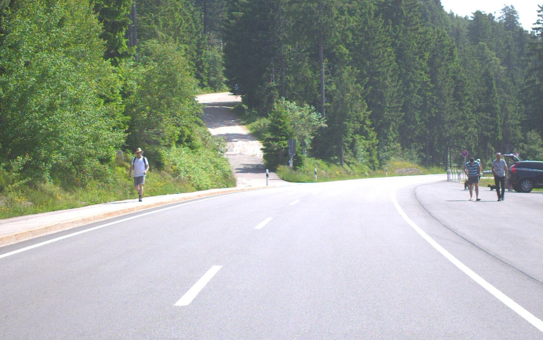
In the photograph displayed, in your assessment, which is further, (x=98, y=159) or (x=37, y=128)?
(x=98, y=159)

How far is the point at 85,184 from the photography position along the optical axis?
38.1 m

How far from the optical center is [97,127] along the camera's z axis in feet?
124

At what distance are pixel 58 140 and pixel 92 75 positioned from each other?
2577 mm

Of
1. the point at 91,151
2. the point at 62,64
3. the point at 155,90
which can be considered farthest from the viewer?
the point at 155,90

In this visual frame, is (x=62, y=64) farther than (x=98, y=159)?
No

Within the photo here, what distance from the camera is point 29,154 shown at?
111ft

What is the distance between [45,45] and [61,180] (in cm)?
502

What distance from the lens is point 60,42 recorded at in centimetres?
3435

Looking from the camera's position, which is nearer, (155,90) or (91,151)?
(91,151)

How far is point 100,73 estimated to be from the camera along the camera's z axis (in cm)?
3963

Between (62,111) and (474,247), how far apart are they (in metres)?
18.2

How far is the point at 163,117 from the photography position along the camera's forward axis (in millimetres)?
53650

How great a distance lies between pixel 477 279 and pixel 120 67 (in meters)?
36.2

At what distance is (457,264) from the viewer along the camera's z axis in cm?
1603

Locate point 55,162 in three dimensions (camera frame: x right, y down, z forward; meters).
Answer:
(-6.73, -0.23, 34.65)

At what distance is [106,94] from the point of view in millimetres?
39245

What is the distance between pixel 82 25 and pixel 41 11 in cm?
555

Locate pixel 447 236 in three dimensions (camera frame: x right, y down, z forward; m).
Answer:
(3.46, 1.28, 21.75)

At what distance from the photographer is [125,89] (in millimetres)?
48269

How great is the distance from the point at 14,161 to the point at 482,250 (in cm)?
1824

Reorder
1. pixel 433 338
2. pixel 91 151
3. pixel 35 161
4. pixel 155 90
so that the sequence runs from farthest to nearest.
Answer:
pixel 155 90 > pixel 91 151 > pixel 35 161 > pixel 433 338

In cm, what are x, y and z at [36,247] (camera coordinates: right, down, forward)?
(-387, 126, 1834)
